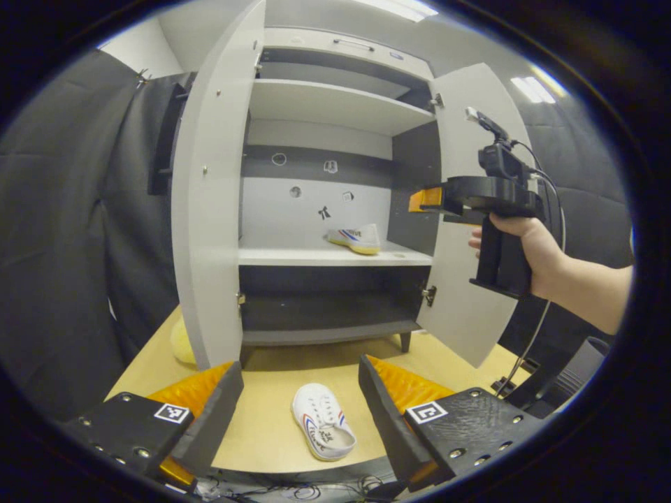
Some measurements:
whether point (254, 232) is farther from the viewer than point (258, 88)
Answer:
Yes
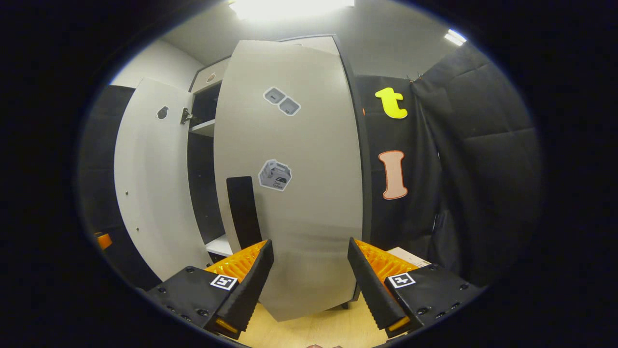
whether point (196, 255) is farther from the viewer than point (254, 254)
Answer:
Yes
